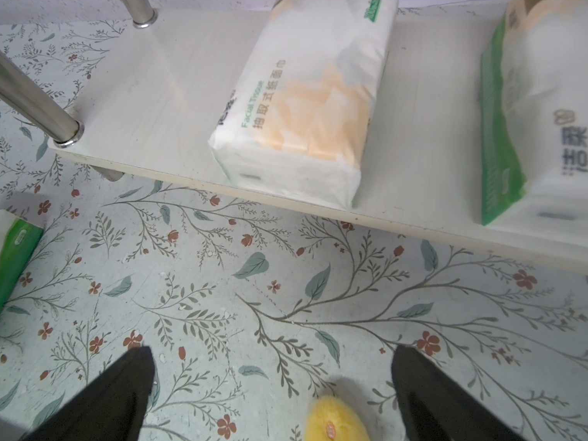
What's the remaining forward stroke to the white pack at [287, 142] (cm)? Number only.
7.6
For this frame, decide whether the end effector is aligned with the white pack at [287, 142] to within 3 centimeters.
Nope.
